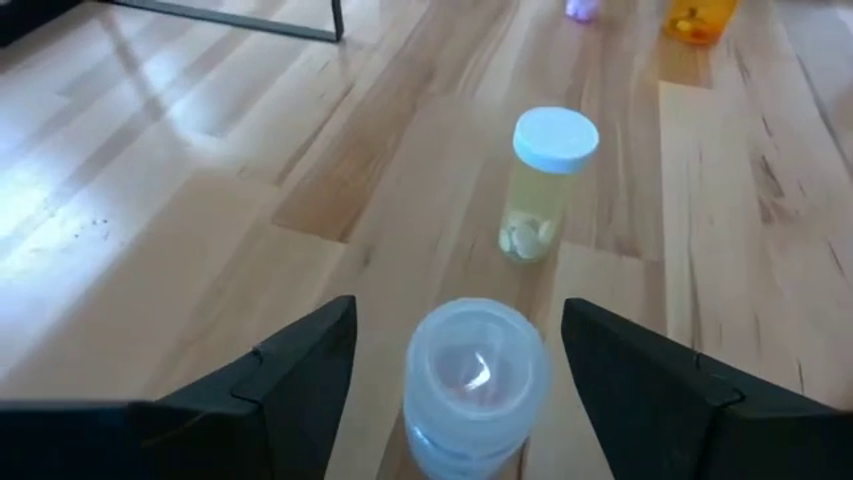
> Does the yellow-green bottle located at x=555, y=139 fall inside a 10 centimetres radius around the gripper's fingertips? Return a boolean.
true
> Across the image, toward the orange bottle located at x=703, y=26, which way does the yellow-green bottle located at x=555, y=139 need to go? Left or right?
right
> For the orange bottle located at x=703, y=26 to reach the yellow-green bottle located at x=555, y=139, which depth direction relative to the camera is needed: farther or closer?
closer
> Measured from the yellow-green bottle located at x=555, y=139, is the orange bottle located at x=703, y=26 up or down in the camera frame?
up
